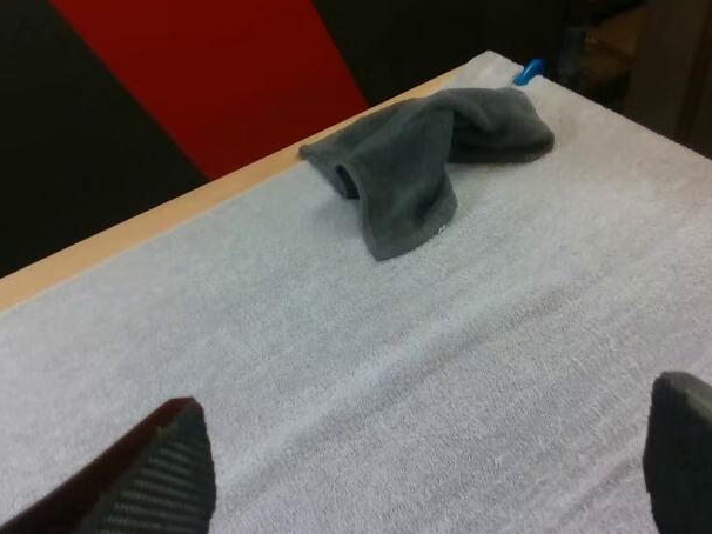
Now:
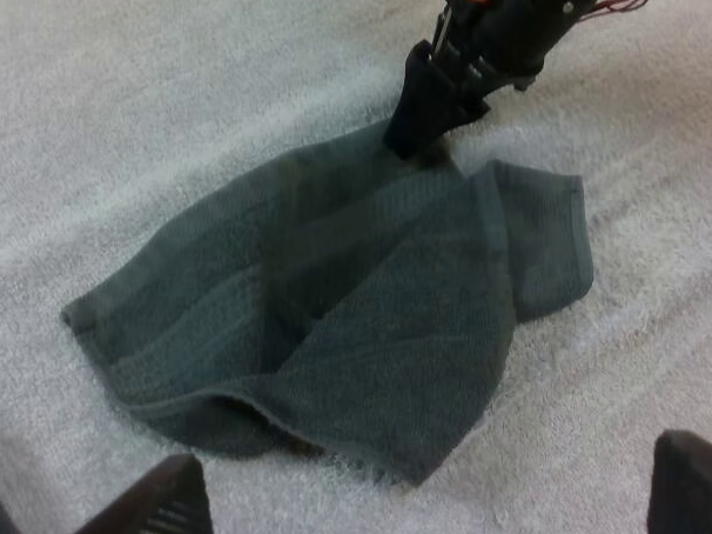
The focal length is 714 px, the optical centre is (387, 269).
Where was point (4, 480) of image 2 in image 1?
out of view
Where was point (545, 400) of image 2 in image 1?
out of view
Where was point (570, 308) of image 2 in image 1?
out of view
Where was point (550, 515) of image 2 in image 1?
out of view
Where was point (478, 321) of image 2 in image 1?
out of view
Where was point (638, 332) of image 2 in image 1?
out of view
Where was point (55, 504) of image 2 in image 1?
out of view
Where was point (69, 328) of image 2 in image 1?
out of view
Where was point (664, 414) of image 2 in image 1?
out of view
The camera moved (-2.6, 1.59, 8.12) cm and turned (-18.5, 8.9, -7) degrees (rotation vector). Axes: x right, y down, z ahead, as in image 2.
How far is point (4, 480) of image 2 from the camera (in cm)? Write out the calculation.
In image 1: out of view, so can't triangulate
Depth by eye ≈ 33.1 cm
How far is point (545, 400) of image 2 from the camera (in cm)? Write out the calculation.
In image 1: out of view, so can't triangulate
Depth by eye ≈ 39.0 cm
